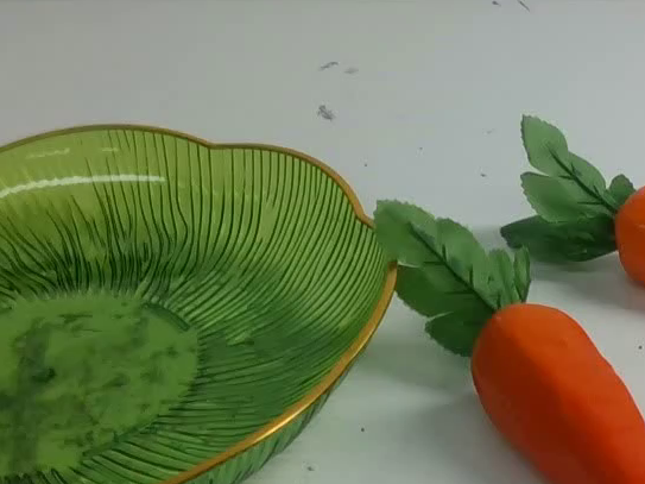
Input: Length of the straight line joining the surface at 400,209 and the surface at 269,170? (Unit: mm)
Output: 86
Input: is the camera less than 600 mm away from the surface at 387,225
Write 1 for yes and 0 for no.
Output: 1
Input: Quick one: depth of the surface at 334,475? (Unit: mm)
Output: 347
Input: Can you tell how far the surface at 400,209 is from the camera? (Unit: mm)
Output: 377
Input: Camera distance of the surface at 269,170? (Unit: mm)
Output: 446
